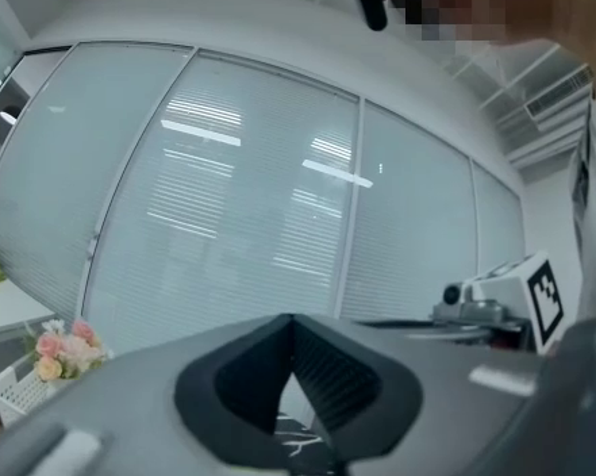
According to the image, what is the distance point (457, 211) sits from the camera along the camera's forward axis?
48.05 inches

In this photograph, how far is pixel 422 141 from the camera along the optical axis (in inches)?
47.98

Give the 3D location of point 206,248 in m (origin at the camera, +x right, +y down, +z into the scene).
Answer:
(-0.392, 0.049, 0.820)

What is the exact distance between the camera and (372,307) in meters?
0.976

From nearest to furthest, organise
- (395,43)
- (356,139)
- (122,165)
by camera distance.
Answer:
(122,165) → (356,139) → (395,43)

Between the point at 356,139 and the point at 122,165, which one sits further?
the point at 356,139

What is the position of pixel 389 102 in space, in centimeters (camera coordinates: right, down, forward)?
(65.9, -92.4, 117.6)

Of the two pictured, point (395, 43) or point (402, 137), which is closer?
point (402, 137)

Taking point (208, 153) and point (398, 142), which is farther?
point (398, 142)

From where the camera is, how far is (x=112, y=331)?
662 mm

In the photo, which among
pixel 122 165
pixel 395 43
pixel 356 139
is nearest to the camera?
pixel 122 165

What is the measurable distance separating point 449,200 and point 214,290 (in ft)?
4.955

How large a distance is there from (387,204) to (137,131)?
136.9cm

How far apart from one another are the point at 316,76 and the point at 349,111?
0.999ft

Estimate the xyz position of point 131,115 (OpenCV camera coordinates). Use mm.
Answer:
(-862, -624, 743)

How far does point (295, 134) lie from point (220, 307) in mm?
916

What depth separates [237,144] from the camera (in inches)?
35.24

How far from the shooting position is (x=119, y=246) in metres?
0.706

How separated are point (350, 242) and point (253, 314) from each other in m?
0.556

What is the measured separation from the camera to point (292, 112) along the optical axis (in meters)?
0.993

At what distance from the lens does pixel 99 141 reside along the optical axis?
68.3 cm

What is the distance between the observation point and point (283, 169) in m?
0.944

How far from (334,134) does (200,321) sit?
3.777ft
